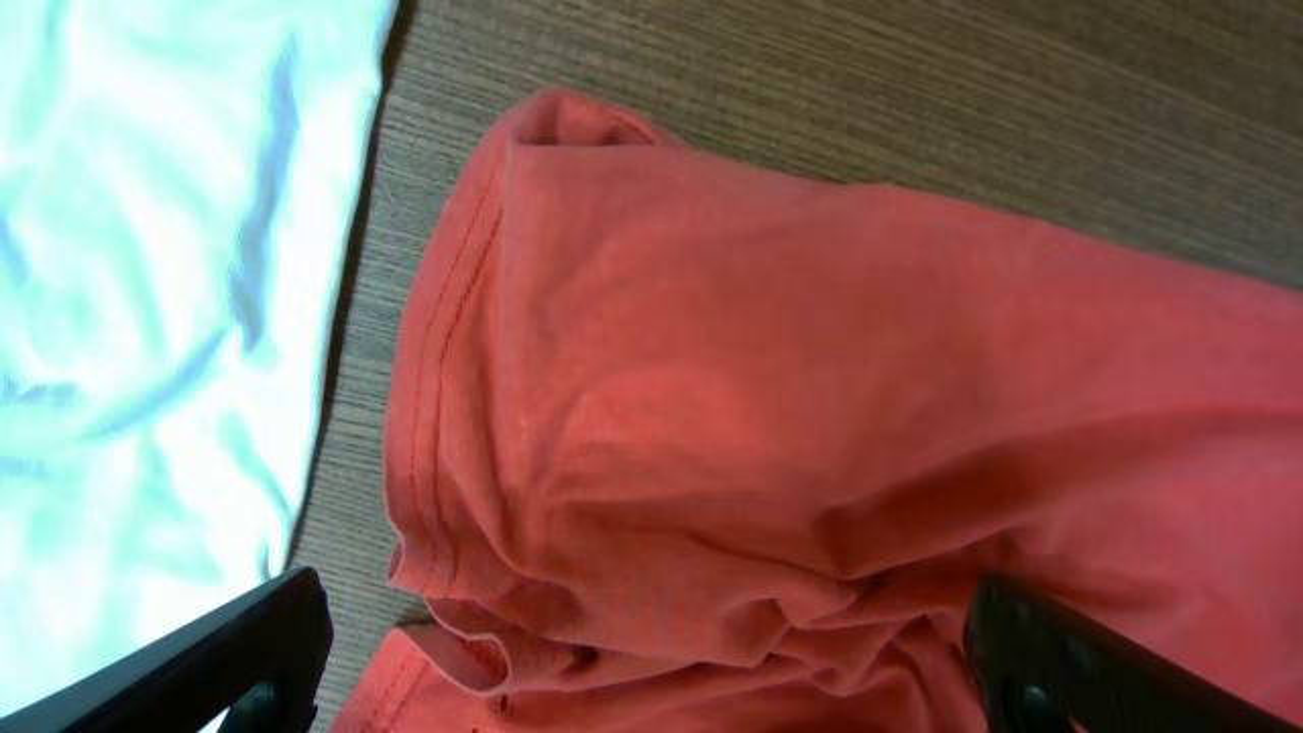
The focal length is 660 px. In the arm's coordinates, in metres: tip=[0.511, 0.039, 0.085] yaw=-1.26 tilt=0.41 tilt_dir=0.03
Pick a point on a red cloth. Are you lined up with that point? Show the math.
Red cloth: at (784, 398)
Where the gripper would land: (609, 467)
Error right in the image ~ 0.050 m
Error up in the image ~ 0.020 m
Image right, in the arm's axes = (cos(yaw), sin(yaw)) = (cos(-1.26), sin(-1.26)) = (0.306, -0.952)
Image up, in the arm's axes = (-sin(yaw), cos(yaw)) = (0.952, 0.306)
Move = error right * image right + error up * image up = 0.050 * (0.306, -0.952) + 0.020 * (0.952, 0.306) = (0.034, -0.041) m
Goal = tip + move = (0.511, 0.039) + (0.034, -0.041) = (0.545, -0.002) m
Length of the move = sqrt(0.034**2 + (-0.041)**2) = 0.053 m
Lined up (within 0.02 m)? 0.053 >= 0.02, so no
